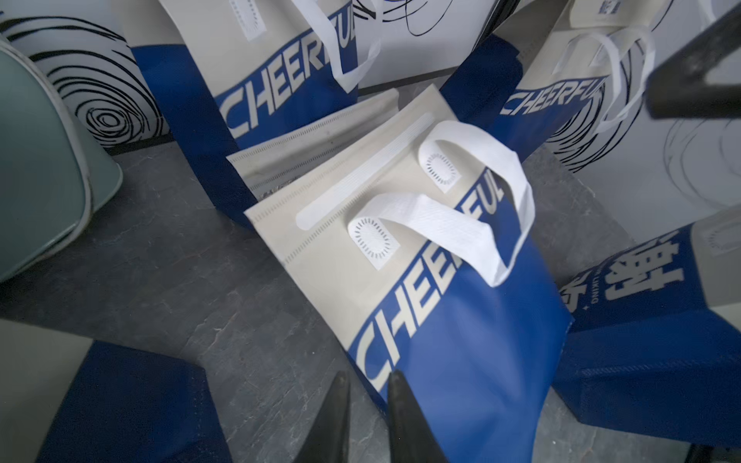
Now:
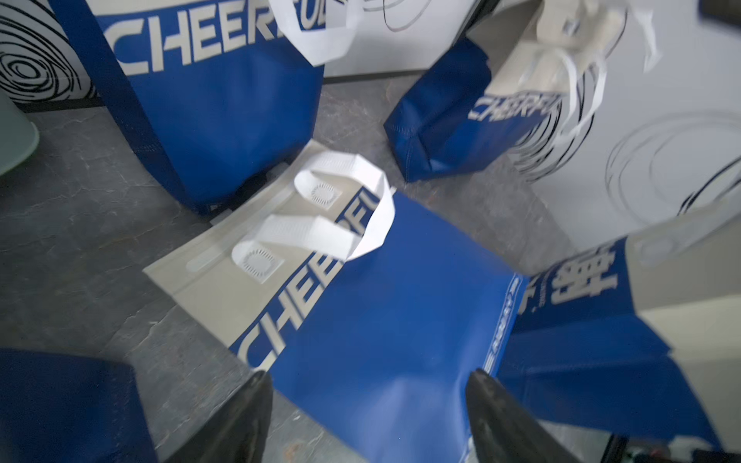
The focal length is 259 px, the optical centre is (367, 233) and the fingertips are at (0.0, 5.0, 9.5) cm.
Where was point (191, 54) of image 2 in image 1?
[273, 104]
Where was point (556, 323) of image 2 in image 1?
[613, 322]
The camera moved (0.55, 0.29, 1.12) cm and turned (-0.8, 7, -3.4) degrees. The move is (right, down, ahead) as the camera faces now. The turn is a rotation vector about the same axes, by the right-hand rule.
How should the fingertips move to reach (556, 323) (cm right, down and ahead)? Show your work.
In image 1: (613, 322)
Lens distortion: small
With the camera's turn undone = (613, 322) rotated by (0.8, -7, 3.4) degrees = (553, 322)
Shift in x = 553 - 556 = -3 px, too small to triangulate
Estimated depth ≈ 27.0 cm
Right of the camera ≈ 19.7 cm
Down from the camera ≈ 8.8 cm
Offset = (right, down, depth) - fingertips = (19.7, 8.8, 27.0) - (0.0, 5.0, 9.5) = (19.7, 3.8, 17.5) cm
Between the fingers? no
